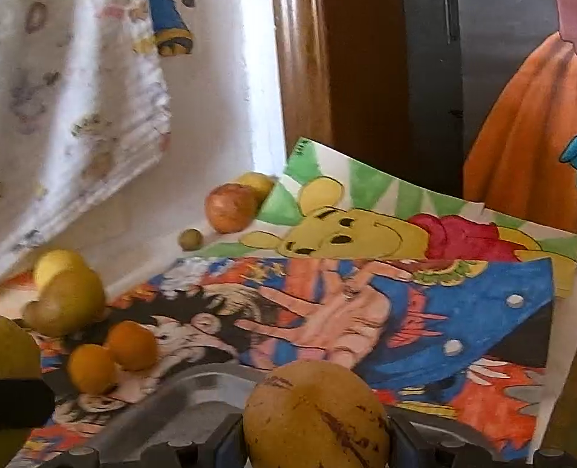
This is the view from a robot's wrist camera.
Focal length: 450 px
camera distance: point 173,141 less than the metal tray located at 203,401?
no
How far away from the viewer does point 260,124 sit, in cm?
64.6 centimeters
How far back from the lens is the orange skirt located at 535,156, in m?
0.604 meters
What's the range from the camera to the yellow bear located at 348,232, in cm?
51.1 centimeters
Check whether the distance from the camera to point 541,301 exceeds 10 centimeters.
yes
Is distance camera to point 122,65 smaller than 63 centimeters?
yes
